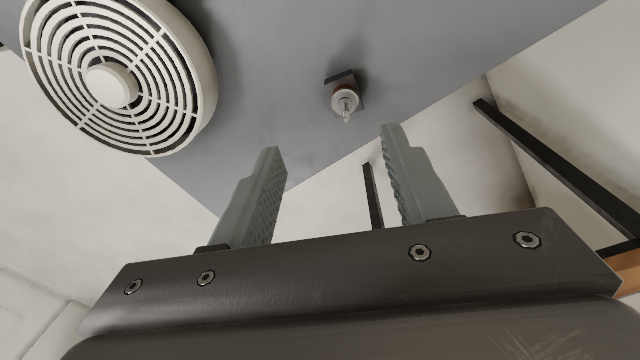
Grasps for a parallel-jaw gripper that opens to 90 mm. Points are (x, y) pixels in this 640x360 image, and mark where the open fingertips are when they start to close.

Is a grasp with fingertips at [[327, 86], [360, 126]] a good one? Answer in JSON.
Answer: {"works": true}

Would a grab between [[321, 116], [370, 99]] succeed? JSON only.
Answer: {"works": true}

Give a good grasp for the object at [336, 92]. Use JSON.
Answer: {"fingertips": [[322, 110], [367, 98]]}

